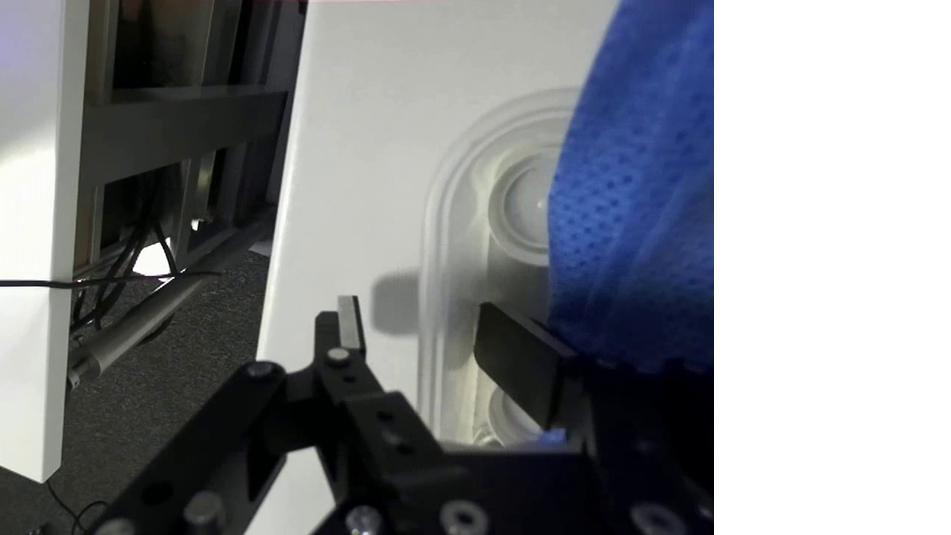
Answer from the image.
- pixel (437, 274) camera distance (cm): 17.4
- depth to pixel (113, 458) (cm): 142.0
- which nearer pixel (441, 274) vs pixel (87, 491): pixel (441, 274)
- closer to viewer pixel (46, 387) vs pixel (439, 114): pixel (439, 114)
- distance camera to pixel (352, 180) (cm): 17.4
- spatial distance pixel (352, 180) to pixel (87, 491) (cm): 164.3
